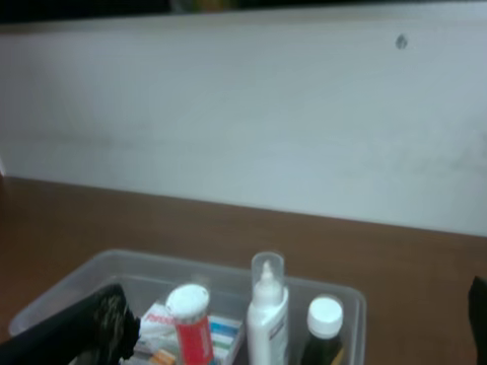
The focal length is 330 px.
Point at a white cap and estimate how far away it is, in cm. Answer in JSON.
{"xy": [325, 308], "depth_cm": 29.0}
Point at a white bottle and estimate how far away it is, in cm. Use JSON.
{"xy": [269, 305], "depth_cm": 30.8}
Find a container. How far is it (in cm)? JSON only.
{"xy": [149, 274], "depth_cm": 40.7}
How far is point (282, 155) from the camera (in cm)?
67.1
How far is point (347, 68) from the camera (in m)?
0.574
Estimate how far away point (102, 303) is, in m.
0.078
